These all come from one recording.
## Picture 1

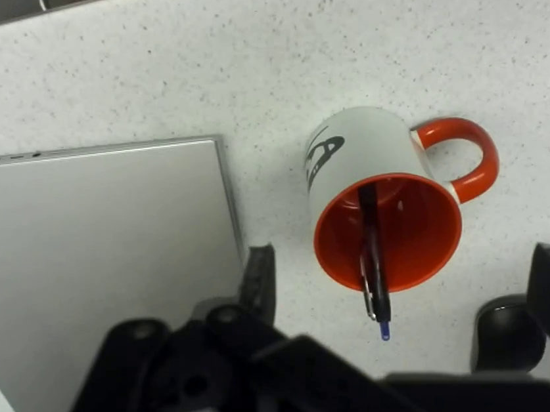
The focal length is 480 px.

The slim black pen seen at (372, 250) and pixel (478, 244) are 143 mm apart.
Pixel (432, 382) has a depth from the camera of 94 mm.
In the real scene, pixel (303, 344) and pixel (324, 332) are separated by 357 mm, point to point.
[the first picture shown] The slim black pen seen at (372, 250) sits 294 mm from the camera.
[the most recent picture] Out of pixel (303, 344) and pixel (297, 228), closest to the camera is pixel (303, 344).
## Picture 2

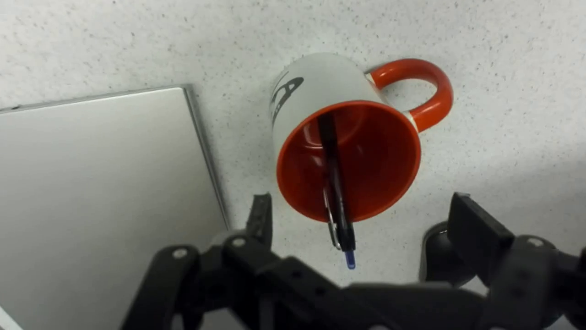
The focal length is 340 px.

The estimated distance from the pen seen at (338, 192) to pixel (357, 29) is 122 mm.
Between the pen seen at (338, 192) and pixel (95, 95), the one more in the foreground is the pen seen at (338, 192).
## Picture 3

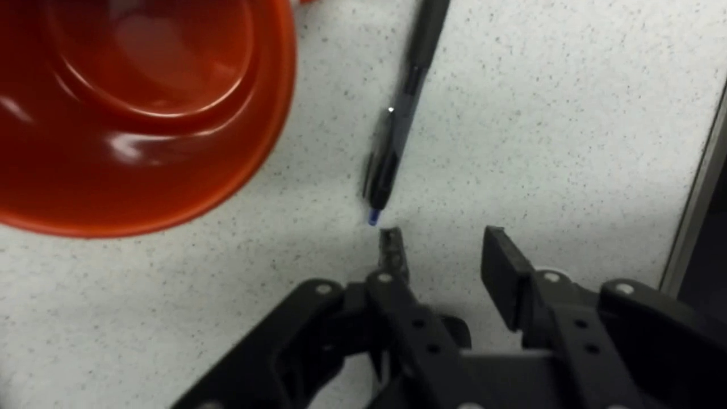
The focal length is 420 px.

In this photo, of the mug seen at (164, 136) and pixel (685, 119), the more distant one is pixel (685, 119).
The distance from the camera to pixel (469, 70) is 199 mm.
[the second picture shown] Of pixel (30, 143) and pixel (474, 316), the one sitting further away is pixel (30, 143).
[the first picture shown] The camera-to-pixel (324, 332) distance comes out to 440 mm.
